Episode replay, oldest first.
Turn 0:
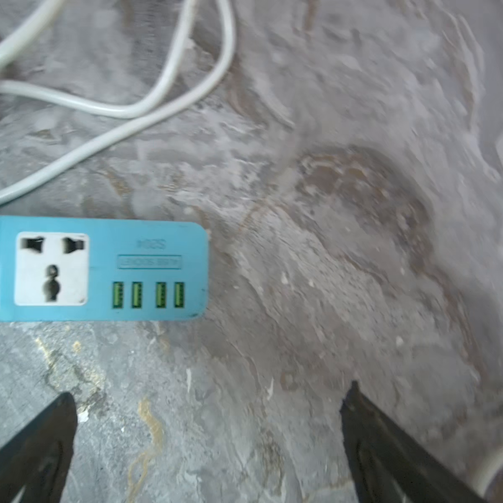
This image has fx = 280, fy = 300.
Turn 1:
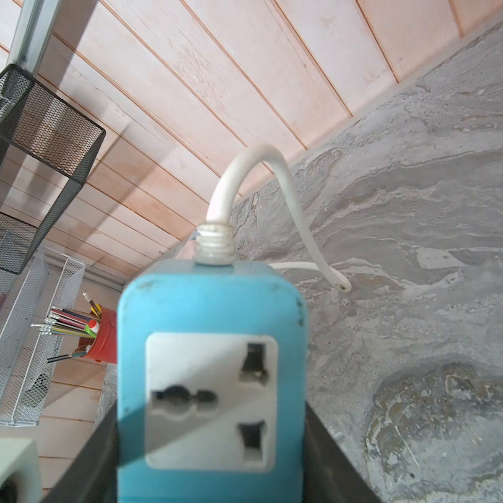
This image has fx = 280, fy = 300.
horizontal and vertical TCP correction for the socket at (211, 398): left 0.1 cm, up 2.9 cm
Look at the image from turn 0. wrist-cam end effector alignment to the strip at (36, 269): left 8.9 cm, up 1.6 cm
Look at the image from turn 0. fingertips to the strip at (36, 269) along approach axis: 5.8 cm
